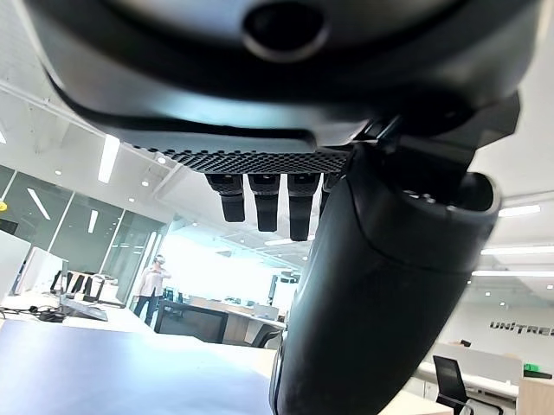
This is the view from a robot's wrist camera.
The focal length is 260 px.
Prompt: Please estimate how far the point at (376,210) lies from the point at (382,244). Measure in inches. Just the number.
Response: 0.4

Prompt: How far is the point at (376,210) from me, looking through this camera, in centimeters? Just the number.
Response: 6.0

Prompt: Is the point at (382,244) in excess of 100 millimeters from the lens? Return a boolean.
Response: false

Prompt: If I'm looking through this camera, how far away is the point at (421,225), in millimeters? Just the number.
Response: 58

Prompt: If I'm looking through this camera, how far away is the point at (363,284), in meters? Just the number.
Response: 0.068

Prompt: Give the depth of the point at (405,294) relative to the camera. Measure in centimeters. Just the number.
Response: 6.7

